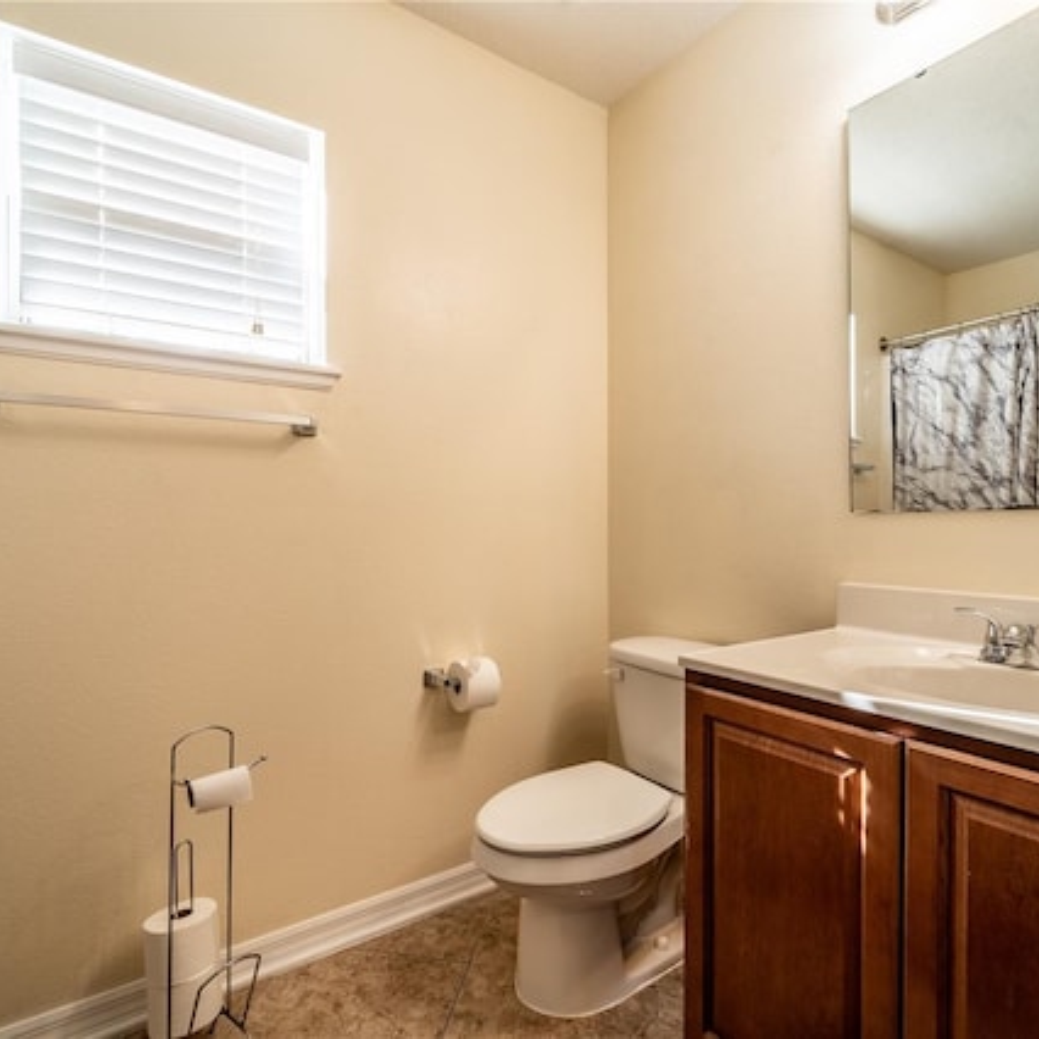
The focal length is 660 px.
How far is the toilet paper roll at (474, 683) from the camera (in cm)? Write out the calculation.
Endpoints: (474, 656), (474, 712)
Actual span: about 15.4 cm
Apparent span = 712 - 656 = 56 px
Depth = focal length * actual span / apparent span = 660 * 15.4 / 56 = 181.5 cm
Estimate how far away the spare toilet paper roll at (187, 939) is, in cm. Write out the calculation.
Endpoints: (183, 899), (183, 981)
Actual span: about 16.3 cm
Apparent span = 981 - 899 = 82 px
Depth = focal length * actual span / apparent span = 660 * 16.3 / 82 = 131.2 cm
